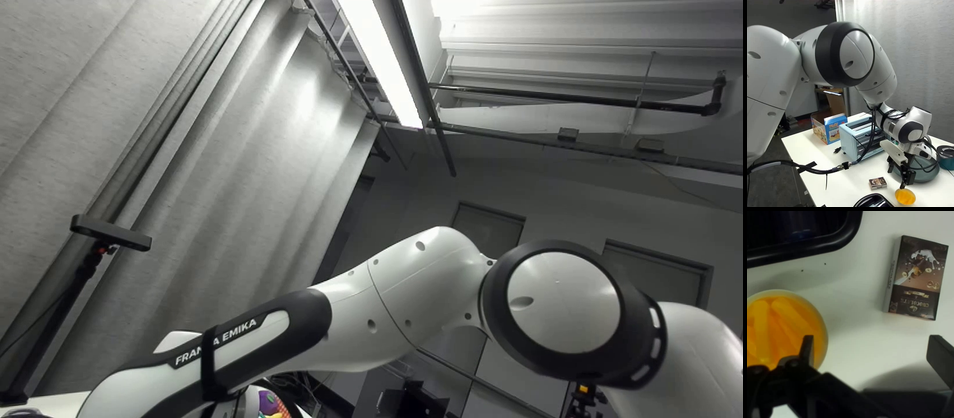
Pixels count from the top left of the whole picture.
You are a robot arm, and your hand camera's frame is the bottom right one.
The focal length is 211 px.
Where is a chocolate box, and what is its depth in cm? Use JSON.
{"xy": [917, 278], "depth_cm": 20.8}
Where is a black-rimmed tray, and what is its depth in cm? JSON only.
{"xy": [805, 248], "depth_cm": 17.8}
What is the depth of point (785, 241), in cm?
17.9
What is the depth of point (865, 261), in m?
0.218
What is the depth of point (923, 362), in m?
0.235
